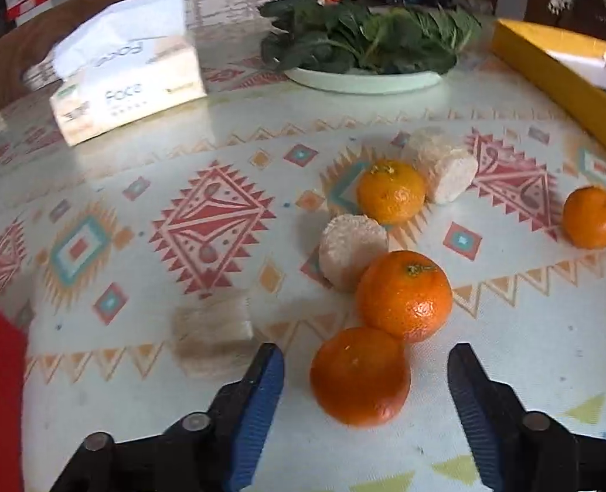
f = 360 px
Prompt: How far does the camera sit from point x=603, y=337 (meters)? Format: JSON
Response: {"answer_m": 0.12}

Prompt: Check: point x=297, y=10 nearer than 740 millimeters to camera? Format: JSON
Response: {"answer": true}

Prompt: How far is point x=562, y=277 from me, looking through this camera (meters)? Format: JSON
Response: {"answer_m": 0.15}

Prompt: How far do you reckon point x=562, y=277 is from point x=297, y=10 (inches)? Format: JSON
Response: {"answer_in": 13}

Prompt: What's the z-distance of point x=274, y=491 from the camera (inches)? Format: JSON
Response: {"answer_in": 4}

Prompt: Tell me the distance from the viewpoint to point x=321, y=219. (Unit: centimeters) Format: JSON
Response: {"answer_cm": 19}

